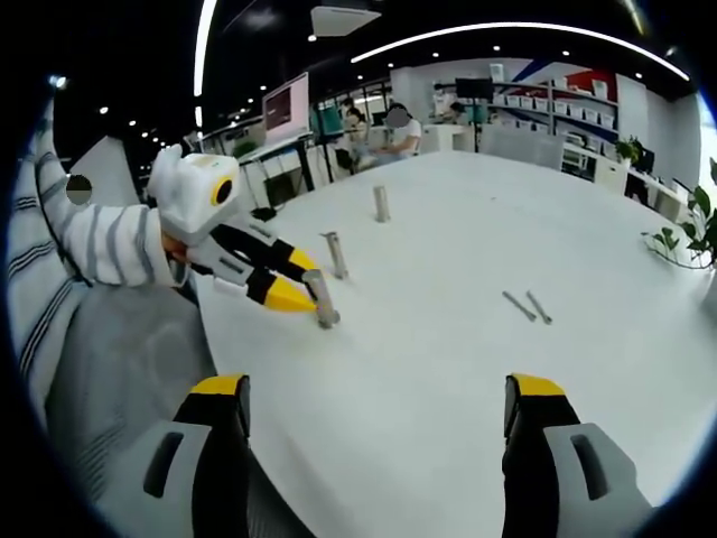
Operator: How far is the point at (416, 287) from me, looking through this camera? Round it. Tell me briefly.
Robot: Its depth is about 0.27 metres.
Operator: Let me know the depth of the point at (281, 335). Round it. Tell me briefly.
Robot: The camera is 0.24 metres from the point at (281, 335).
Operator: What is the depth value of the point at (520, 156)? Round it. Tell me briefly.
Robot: About 0.82 metres.
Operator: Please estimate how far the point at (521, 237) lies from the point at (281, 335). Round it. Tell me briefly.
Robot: Straight line: 0.38 metres.
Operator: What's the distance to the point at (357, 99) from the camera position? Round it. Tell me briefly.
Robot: I'd say 4.68 metres.
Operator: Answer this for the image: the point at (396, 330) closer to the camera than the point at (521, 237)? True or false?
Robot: True.
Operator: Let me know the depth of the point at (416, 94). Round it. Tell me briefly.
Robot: About 4.20 metres.
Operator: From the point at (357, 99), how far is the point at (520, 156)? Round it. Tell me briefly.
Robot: Close to 5.46 metres.
